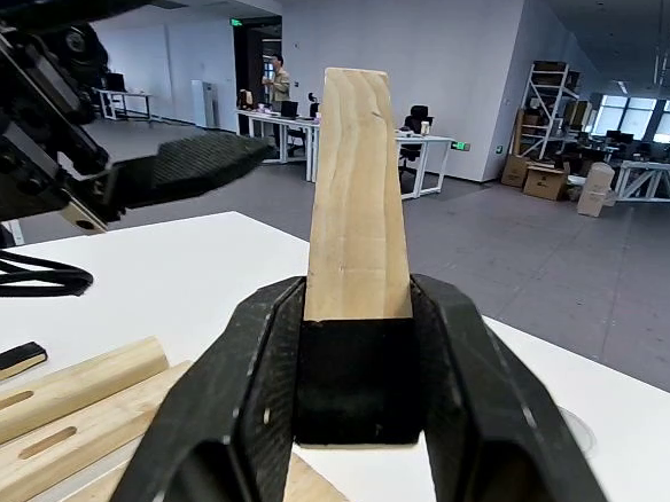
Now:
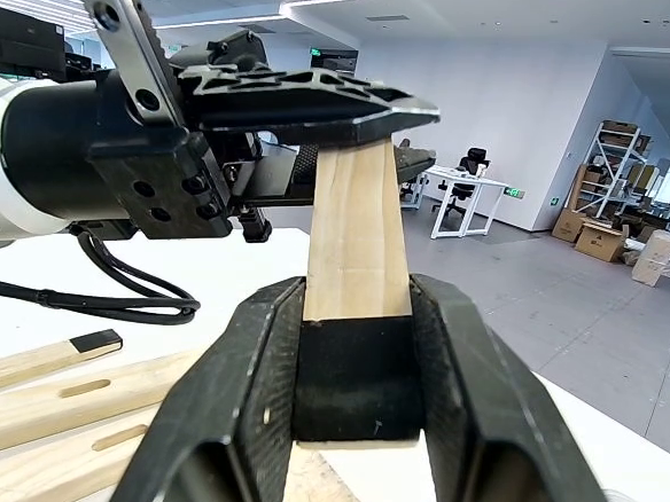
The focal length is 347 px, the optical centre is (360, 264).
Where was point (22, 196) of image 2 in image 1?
out of view
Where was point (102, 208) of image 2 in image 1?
out of view
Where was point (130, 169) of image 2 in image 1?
out of view
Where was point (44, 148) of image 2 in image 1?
out of view
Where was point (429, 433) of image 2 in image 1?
on the gripper
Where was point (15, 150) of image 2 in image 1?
out of view
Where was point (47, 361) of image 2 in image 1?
out of view
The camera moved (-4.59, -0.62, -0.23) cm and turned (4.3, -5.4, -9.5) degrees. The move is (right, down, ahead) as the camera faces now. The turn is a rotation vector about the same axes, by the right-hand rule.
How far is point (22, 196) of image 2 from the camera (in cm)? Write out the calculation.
In image 1: out of view, so can't triangulate
Depth by eye ≈ 13.9 cm
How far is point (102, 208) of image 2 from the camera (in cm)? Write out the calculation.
In image 1: out of view, so can't triangulate
Depth by eye ≈ 14.4 cm
